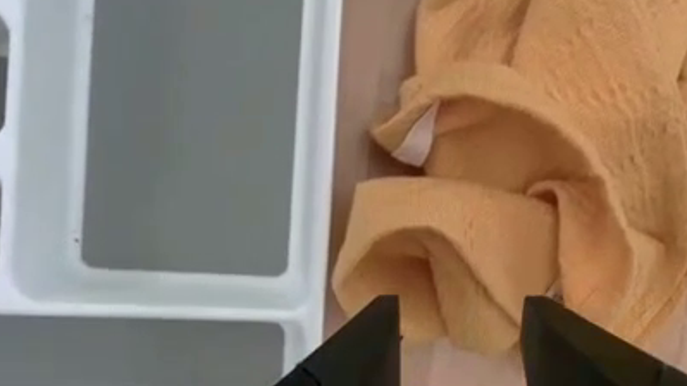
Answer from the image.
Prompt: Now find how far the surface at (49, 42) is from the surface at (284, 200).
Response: 4.7 in

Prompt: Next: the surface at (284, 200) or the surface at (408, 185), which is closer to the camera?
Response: the surface at (408, 185)

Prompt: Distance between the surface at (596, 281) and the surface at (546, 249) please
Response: 1.0 in

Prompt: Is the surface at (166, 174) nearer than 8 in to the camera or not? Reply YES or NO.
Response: NO

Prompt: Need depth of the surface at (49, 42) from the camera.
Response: 10.1 in

